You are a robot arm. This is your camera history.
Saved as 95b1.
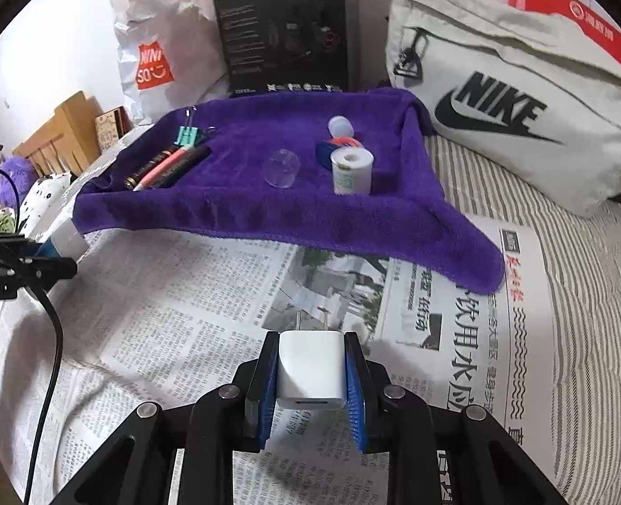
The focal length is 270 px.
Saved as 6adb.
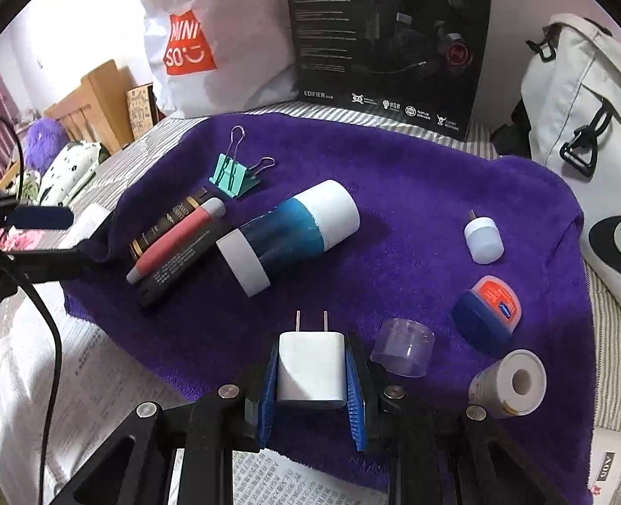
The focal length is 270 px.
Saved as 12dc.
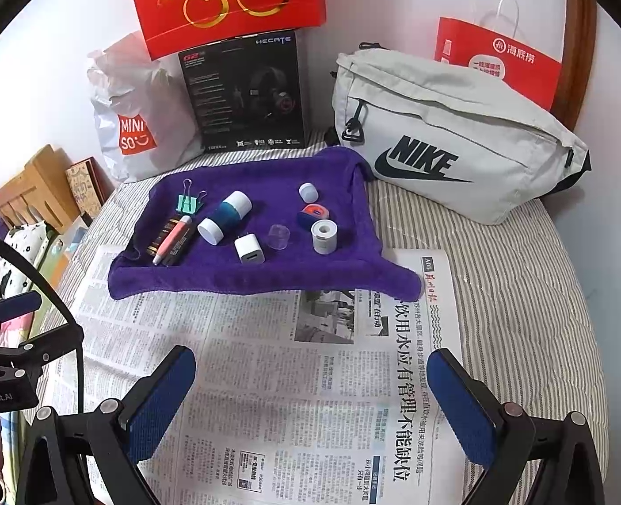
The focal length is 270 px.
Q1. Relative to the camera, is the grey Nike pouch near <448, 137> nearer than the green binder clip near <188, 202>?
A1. yes

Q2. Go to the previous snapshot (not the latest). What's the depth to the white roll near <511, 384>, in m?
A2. 0.08 m

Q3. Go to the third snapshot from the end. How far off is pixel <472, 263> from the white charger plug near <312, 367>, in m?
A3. 0.11 m

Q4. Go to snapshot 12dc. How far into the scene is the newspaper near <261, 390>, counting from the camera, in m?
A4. 0.23 m

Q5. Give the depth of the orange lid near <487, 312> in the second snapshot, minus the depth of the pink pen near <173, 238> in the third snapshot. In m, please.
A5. -0.24 m

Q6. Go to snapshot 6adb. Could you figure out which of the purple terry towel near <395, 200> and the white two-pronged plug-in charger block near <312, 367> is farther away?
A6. the purple terry towel

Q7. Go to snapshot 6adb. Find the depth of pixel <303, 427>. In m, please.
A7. 0.11 m

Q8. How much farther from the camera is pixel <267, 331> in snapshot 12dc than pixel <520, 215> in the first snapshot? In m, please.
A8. 0.09 m

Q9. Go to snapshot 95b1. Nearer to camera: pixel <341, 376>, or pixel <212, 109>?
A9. pixel <341, 376>

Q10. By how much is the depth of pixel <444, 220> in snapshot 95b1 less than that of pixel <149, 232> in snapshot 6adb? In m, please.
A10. 0.05 m

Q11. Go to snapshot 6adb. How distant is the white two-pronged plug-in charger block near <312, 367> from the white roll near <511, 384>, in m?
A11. 0.09 m

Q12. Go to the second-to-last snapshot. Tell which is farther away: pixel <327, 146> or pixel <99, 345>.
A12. pixel <327, 146>

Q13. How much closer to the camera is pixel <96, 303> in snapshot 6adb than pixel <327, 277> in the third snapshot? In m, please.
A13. 0.16 m

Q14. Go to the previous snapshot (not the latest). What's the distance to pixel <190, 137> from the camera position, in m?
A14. 0.22 m

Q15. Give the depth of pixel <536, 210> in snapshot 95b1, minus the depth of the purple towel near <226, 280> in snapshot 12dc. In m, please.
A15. -0.10 m

